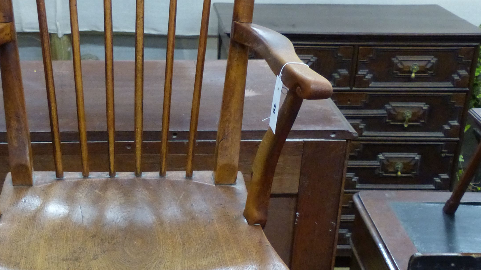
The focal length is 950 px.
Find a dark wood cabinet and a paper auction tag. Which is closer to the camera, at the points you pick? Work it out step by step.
Dark wood cabinet: at (292, 177), depth ≈ 182.3 cm
Paper auction tag: at (275, 103), depth ≈ 135.2 cm
Compare the depths: 135.2 < 182.3
Closer: paper auction tag
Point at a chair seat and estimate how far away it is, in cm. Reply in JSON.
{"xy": [120, 253], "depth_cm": 134.2}
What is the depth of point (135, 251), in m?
1.347
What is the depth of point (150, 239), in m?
1.376
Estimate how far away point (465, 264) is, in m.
1.760
